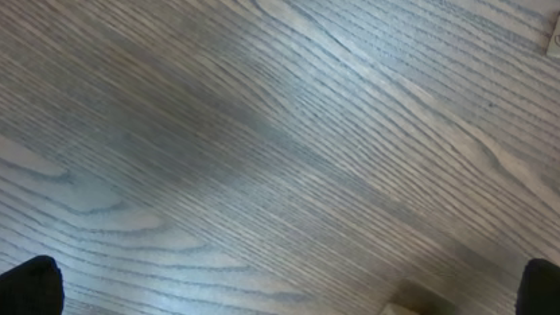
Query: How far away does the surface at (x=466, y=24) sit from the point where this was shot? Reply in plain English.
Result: 28.1 cm or so.
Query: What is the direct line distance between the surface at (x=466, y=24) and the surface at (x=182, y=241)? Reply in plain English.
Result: Around 23.7 cm, point to point.
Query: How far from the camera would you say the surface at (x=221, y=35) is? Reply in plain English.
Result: Roughly 26.4 cm from the viewpoint.
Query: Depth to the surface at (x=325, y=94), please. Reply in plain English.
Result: It's roughly 28.1 cm from the lens.
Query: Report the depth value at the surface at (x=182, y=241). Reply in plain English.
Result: The depth is 29.7 cm.
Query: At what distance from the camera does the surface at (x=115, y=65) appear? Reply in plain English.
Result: It's about 26.2 cm away.
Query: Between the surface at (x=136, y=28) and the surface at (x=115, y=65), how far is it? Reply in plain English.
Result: The distance is about 2.6 cm.
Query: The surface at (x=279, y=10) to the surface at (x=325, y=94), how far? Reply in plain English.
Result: About 6.1 cm, straight-line.
